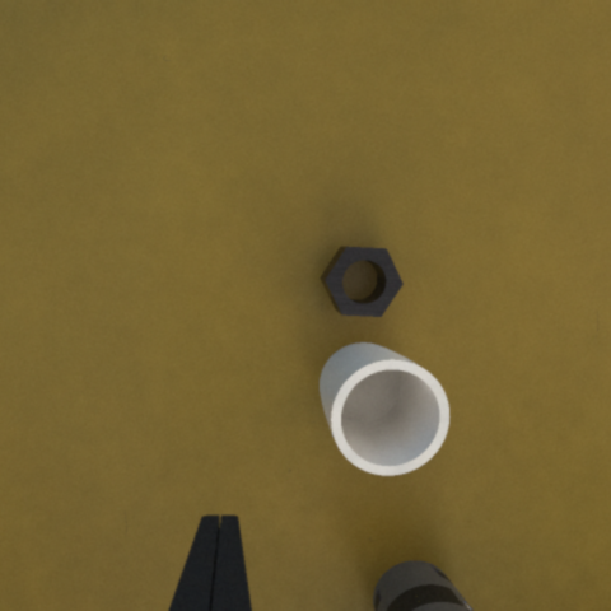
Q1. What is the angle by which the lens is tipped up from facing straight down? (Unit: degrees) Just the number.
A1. 10

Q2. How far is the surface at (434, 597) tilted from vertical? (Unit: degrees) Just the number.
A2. 4

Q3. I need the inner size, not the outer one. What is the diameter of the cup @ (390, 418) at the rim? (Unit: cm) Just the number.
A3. 4.1

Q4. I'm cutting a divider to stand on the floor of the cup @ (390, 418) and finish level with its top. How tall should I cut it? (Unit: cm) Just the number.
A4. 4.9

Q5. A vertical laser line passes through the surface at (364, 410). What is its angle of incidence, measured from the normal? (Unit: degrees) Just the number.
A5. 0

